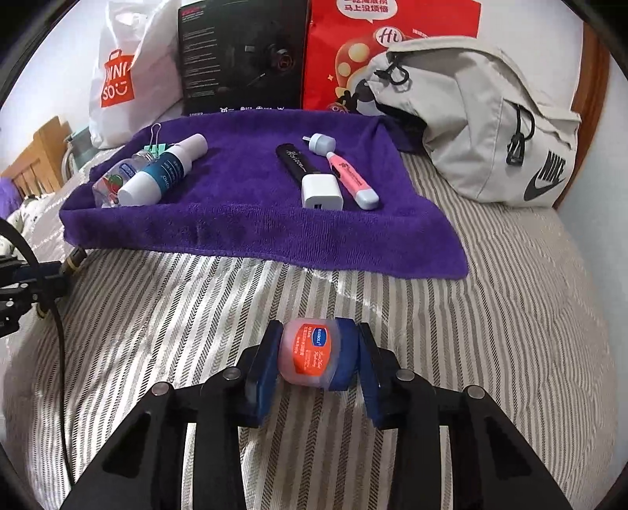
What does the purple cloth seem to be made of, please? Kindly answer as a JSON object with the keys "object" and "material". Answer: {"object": "purple cloth", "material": "soft, towel-like fabric"}
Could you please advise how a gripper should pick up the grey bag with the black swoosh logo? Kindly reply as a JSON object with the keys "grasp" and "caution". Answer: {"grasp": "Pinch a fold of the fabric or one of the black cord loops, then lift slowly.", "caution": "The bag is soft and may sag or shift, so check that the hold is secure before moving it."}
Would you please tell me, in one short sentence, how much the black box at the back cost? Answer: I'm afraid I can't tell its price from the photo.
From the small jar at (316, 353), how far is the spot at (486, 259)? In metres, please. No need to be exact. Answer: 0.17
